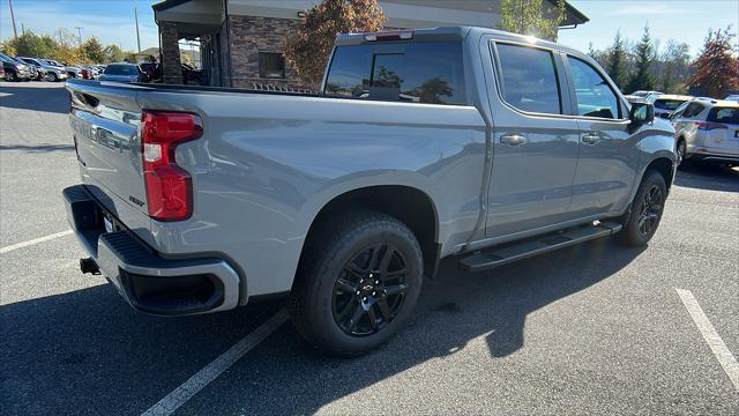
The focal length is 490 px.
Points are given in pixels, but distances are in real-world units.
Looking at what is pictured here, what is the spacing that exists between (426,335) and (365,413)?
93 cm

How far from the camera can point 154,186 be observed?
2252 mm

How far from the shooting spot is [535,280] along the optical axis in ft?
14.8

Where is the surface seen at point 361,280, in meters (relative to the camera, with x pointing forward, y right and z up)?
(3.00, -0.05, -0.44)

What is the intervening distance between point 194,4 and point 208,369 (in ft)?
71.1

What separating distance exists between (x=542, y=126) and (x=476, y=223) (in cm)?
93

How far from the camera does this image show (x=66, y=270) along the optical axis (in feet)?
13.7

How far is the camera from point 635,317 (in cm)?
382

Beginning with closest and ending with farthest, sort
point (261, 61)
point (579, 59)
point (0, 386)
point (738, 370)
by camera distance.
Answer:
point (0, 386) → point (738, 370) → point (579, 59) → point (261, 61)

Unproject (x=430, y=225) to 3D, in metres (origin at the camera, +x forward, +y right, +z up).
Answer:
(3.34, 0.41, -0.12)

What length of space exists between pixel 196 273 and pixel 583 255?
426cm

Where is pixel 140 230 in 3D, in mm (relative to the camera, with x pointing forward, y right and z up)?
(2486, -1152, -113)

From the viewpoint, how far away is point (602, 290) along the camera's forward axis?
4.32m

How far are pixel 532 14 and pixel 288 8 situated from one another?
9398mm

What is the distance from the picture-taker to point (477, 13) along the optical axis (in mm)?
21344

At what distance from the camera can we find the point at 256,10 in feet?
61.3

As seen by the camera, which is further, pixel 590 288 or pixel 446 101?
pixel 590 288

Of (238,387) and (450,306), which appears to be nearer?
(238,387)

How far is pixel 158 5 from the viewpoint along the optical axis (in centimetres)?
2019

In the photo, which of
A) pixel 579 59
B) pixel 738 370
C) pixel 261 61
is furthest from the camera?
pixel 261 61

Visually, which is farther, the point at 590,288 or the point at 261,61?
the point at 261,61

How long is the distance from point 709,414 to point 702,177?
10.3 m

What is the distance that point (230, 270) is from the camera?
239cm
